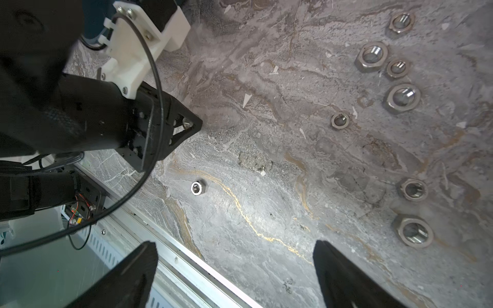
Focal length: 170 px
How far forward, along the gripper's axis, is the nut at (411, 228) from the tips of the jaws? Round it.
5 centimeters from the fingertips.
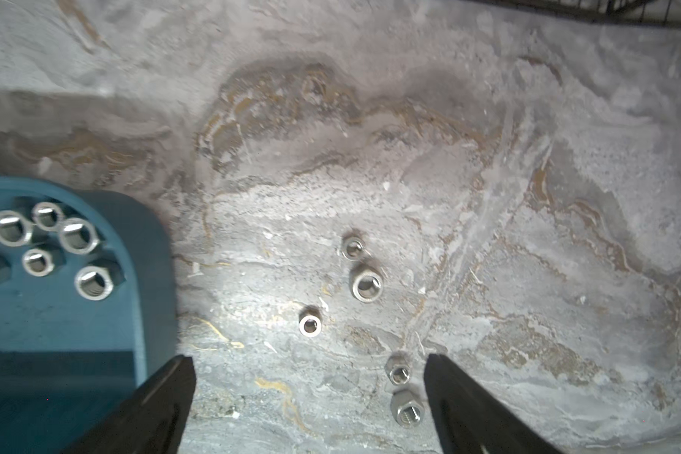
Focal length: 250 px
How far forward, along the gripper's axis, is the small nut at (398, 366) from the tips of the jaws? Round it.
7 centimeters from the fingertips.
